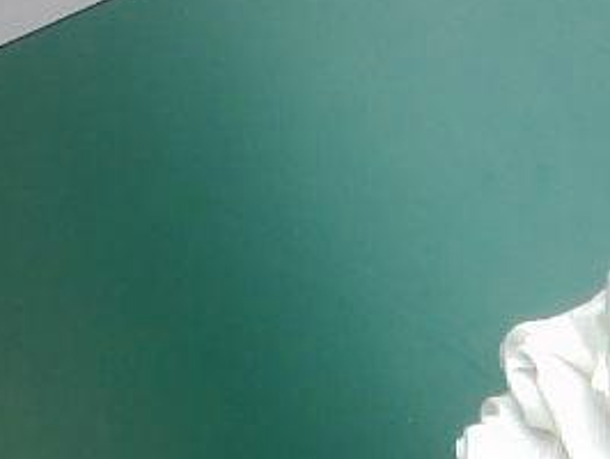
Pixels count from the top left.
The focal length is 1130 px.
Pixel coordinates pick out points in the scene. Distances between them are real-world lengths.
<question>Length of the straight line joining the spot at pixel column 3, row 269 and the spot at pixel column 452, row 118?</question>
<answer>23.3cm</answer>
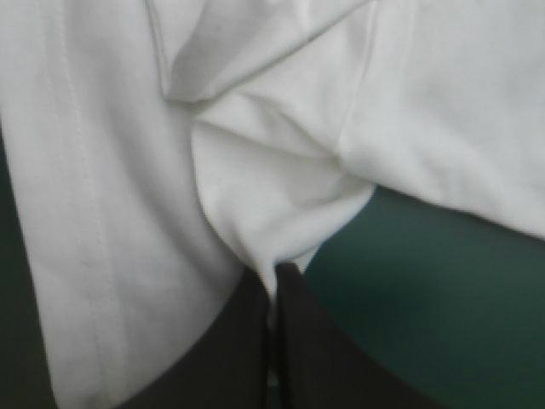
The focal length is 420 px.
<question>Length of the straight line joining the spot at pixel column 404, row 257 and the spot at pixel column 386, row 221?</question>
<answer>1.2cm</answer>
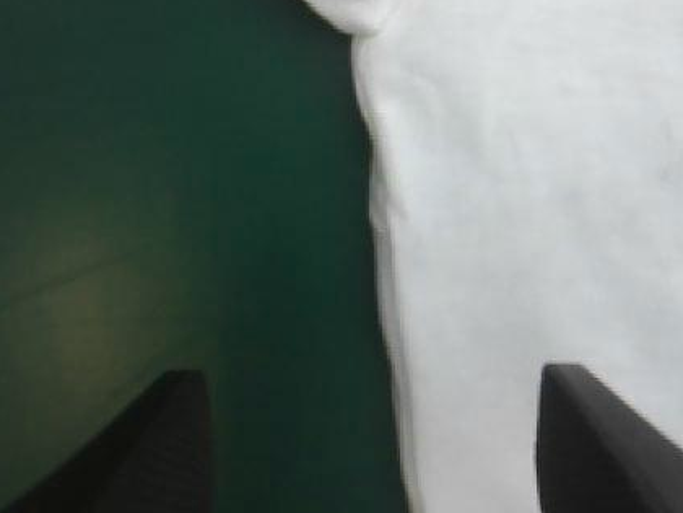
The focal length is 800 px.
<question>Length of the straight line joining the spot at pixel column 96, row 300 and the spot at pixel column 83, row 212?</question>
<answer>1.9cm</answer>
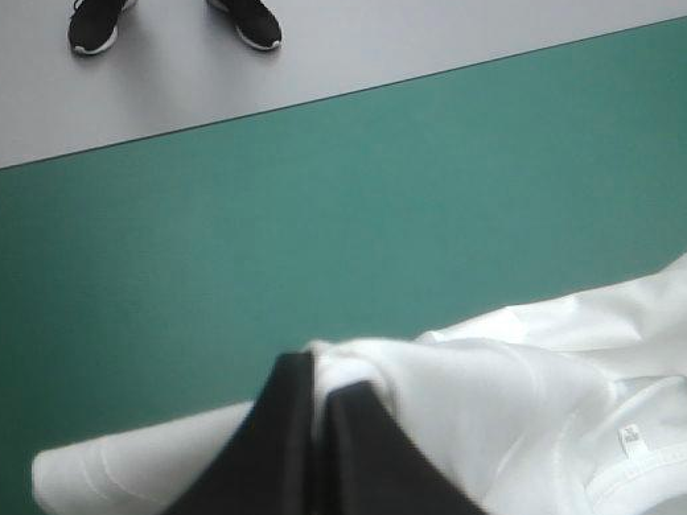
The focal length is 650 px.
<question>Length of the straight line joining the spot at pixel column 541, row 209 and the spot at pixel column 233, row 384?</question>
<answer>29.5cm</answer>
